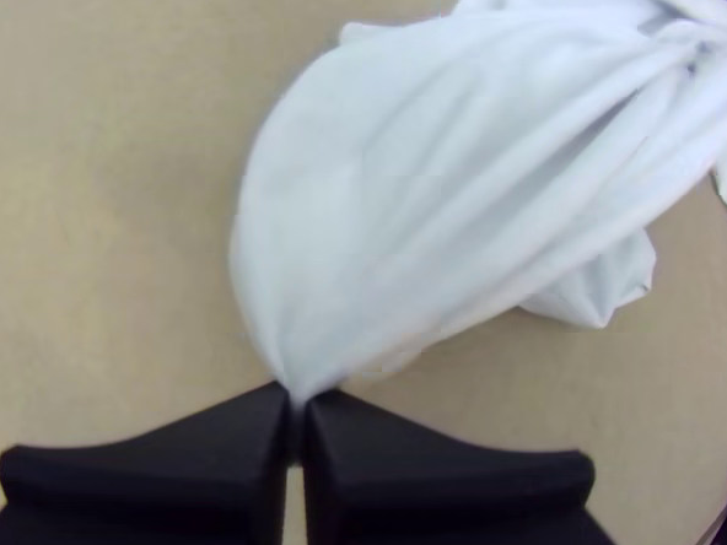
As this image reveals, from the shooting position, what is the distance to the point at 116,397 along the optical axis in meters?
0.181

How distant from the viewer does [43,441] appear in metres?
0.170

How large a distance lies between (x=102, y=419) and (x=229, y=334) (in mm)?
84

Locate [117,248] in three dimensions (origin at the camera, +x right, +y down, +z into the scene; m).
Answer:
(-0.122, -0.013, 0.187)

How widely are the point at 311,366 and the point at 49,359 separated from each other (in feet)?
0.552

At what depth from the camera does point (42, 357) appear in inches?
6.87

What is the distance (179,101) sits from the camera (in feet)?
0.648

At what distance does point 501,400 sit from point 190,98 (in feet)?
0.759

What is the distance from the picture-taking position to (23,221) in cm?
17.8

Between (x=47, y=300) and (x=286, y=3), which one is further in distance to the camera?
(x=286, y=3)

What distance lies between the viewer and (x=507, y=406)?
0.214 metres

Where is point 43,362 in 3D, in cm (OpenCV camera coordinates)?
(-16.8, 4.9, 17.4)

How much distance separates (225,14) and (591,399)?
1.031ft

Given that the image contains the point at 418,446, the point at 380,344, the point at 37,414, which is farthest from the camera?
the point at 37,414

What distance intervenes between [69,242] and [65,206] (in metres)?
0.020

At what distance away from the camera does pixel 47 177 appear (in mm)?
182

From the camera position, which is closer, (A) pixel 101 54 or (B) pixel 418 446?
(B) pixel 418 446

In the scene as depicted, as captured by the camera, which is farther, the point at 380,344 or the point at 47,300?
the point at 47,300

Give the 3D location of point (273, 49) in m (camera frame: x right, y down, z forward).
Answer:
(-0.046, -0.124, 0.208)

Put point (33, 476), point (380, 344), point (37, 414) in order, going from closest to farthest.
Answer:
point (33, 476)
point (380, 344)
point (37, 414)

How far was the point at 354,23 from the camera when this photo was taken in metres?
0.215

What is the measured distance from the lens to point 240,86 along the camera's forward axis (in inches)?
8.01

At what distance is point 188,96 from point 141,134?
32mm
